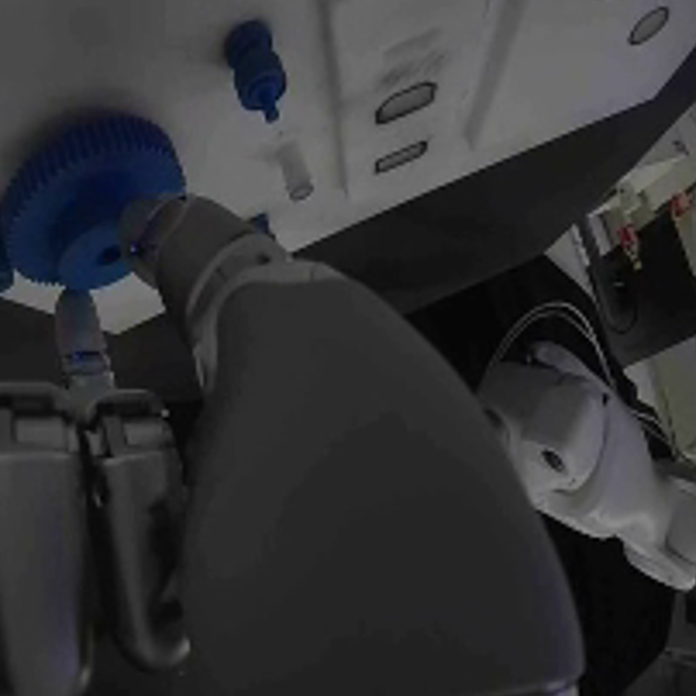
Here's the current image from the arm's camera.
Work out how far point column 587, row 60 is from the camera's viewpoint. 0.188 metres
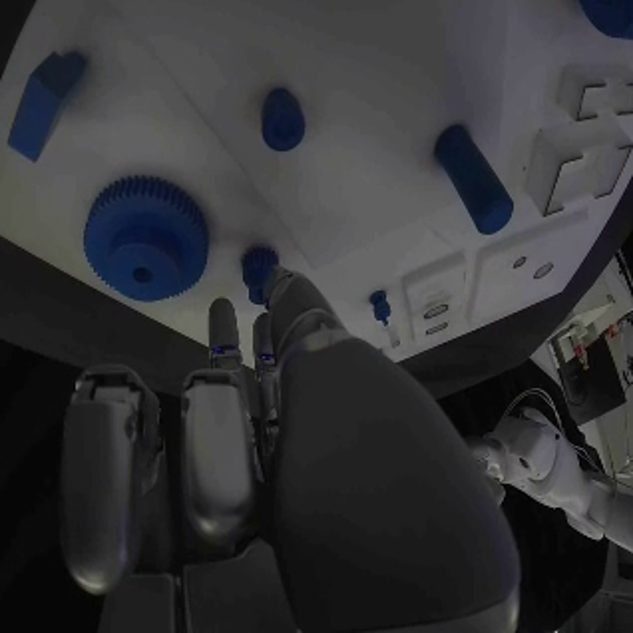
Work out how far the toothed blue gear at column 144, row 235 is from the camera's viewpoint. 0.100 metres
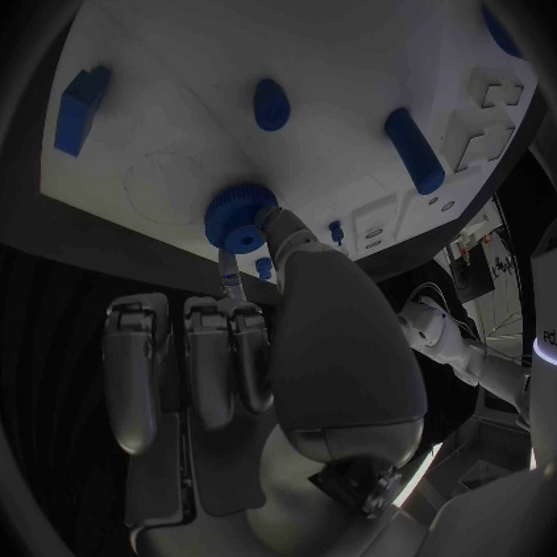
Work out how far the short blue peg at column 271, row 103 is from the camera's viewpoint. 0.049 metres
